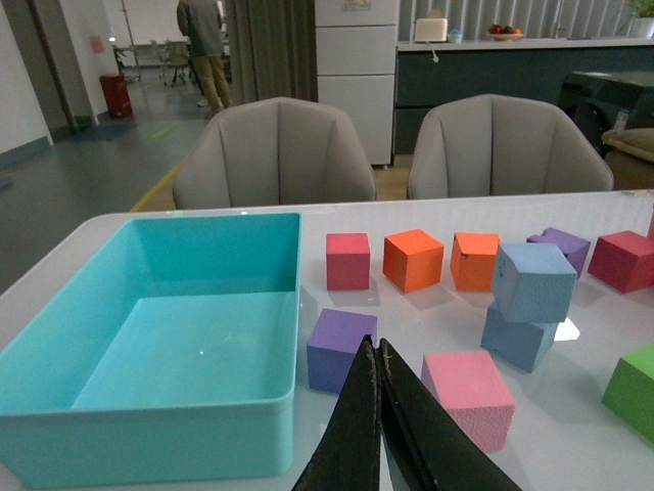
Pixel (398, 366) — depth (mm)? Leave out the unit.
86
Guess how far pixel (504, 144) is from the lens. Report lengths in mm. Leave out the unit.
1021
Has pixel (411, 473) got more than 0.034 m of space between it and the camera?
yes
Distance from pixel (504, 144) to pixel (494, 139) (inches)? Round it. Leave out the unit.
1
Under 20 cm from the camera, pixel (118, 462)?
no
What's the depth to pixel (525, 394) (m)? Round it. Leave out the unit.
0.41
